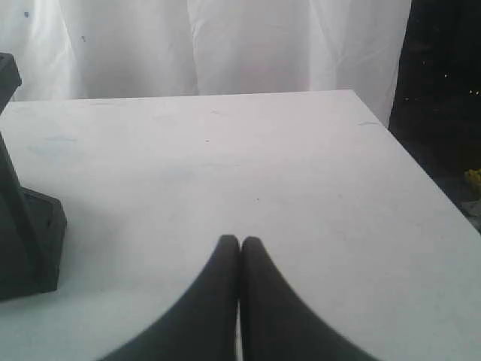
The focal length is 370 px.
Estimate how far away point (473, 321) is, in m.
0.300
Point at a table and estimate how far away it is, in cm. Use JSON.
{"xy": [263, 150], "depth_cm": 53.1}
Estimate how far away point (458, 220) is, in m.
0.400
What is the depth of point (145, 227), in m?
0.412
